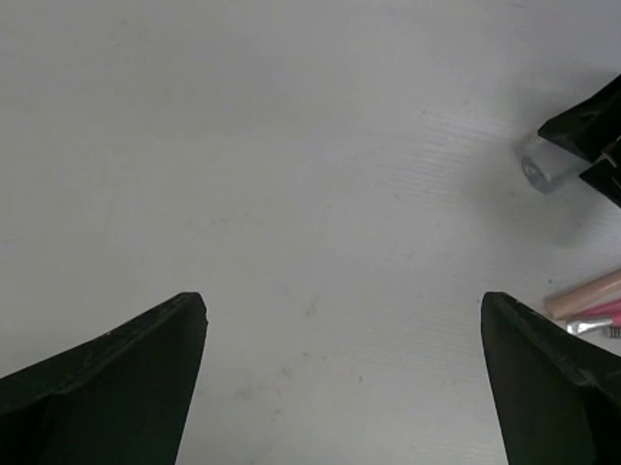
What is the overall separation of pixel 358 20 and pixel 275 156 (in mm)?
123

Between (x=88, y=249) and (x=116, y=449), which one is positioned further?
(x=88, y=249)

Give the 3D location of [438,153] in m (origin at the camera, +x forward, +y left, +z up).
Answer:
(0.428, -0.098, 0.060)

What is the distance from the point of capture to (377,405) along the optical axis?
421 millimetres

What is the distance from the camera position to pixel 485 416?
1.370ft

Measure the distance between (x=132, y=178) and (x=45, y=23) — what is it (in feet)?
0.437

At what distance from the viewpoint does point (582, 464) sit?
7.8cm

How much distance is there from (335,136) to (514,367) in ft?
1.093

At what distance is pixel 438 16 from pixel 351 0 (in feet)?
0.223

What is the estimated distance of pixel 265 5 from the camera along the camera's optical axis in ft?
1.432

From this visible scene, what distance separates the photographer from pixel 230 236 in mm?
430

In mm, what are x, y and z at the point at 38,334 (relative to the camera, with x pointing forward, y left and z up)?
(431, 199, -75)

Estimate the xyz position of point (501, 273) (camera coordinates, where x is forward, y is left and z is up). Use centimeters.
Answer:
(42.2, -14.7, -3.2)

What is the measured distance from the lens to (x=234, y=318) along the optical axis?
1.401ft

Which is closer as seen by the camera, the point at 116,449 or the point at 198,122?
the point at 116,449

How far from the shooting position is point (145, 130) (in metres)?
0.435

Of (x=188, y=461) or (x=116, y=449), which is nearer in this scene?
(x=116, y=449)

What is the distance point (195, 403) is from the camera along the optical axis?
42.5 cm

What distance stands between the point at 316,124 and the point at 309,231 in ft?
0.266

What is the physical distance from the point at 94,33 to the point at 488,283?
35.3 centimetres

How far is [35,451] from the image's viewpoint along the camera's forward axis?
0.250 ft
